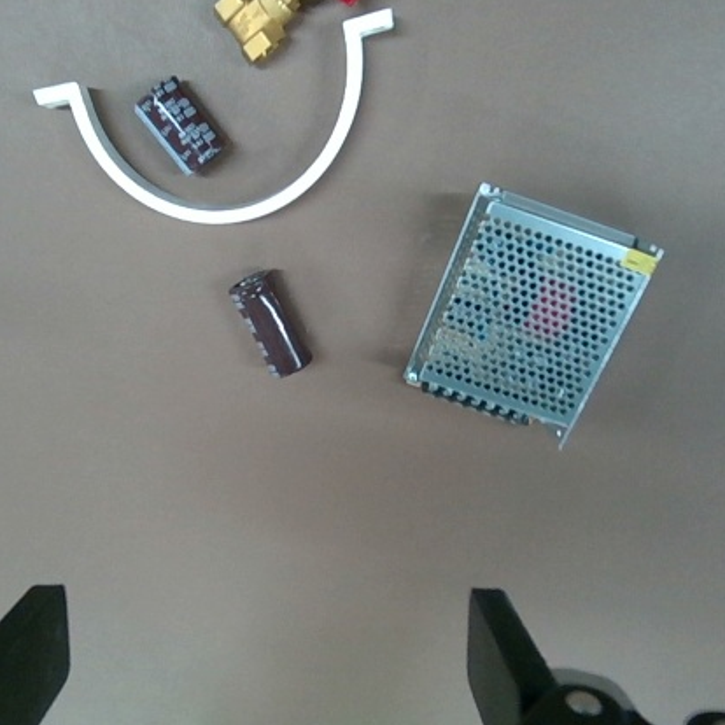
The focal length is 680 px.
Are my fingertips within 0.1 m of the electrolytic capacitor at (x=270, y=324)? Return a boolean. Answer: false
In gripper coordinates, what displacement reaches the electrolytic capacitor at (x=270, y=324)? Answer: 0.014 m to the left; 0.067 m up; 0.251 m forward
